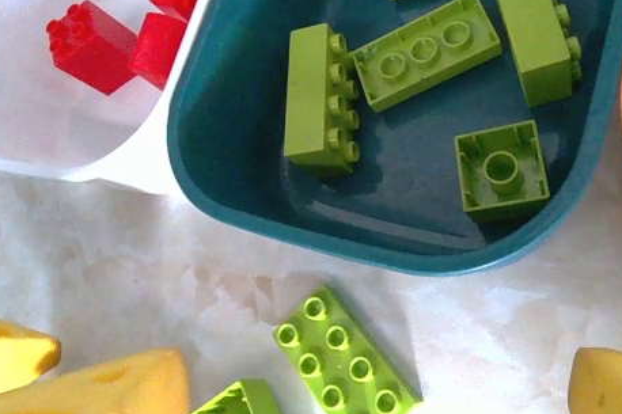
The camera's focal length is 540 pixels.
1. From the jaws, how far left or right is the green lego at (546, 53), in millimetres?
right 64
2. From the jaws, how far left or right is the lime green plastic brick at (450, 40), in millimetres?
right 34
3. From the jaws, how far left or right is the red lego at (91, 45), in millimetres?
left 158
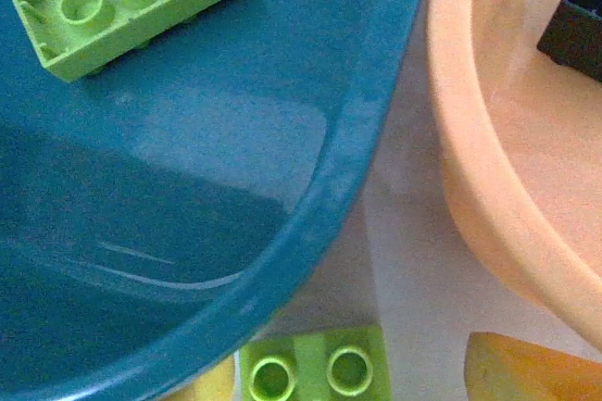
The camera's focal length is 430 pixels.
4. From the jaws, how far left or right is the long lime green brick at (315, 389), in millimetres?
left 9
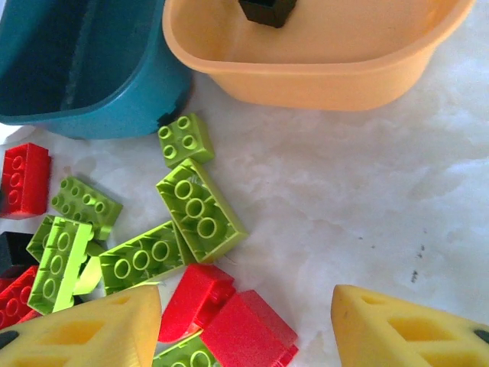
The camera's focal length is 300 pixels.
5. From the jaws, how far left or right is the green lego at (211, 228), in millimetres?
left 22
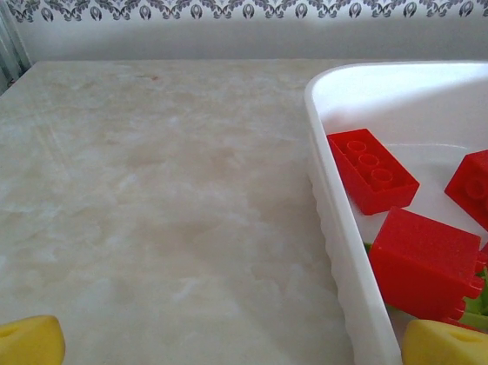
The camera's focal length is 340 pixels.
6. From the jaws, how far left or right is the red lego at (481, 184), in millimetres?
right 150
